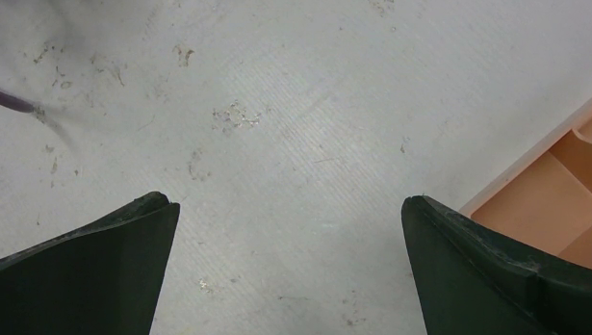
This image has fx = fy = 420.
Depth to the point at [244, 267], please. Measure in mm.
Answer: 304 mm
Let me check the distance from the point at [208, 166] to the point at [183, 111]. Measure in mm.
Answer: 50 mm
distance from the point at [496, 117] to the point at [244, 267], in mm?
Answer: 208 mm
